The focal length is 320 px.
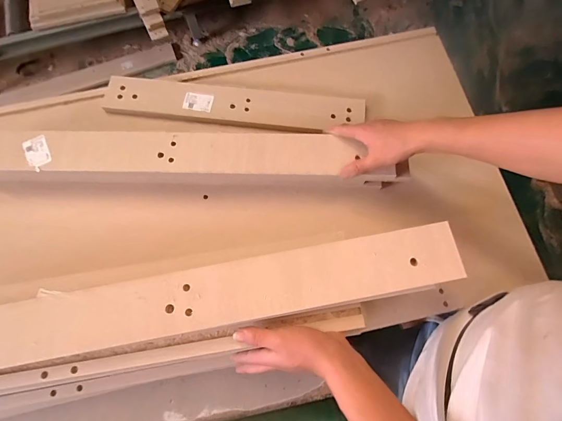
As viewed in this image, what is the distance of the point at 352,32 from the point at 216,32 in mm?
763

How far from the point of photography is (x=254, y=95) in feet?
2.142

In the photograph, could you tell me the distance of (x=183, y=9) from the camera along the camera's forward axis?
1.471 m

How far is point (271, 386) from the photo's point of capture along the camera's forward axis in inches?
21.27

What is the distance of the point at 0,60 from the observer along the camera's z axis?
1.569 meters

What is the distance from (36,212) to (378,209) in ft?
2.179

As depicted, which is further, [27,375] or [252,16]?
[252,16]

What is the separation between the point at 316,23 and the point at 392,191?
5.266 ft

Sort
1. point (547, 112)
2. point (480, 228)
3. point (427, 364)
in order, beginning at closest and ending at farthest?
1. point (547, 112)
2. point (427, 364)
3. point (480, 228)

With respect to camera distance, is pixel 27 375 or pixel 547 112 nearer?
pixel 547 112

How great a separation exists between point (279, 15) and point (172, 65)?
65.4 centimetres

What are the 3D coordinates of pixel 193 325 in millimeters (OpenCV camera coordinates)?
(-114, 149, 407)

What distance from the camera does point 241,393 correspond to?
1.768 ft

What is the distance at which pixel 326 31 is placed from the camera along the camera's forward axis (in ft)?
5.620

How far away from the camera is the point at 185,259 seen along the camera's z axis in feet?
1.896

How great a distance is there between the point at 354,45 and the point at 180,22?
138.2cm

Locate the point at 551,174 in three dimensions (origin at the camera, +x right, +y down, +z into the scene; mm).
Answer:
(335, -44, 389)

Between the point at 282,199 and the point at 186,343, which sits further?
the point at 282,199

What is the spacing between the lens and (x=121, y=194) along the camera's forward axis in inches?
24.35

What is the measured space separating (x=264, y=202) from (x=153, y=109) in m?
0.302

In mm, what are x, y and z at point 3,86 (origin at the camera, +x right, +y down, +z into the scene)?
(-1473, -658, 1675)

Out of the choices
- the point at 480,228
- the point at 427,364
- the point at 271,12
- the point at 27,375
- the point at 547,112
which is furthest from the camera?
the point at 271,12

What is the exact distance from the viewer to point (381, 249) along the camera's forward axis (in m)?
0.435
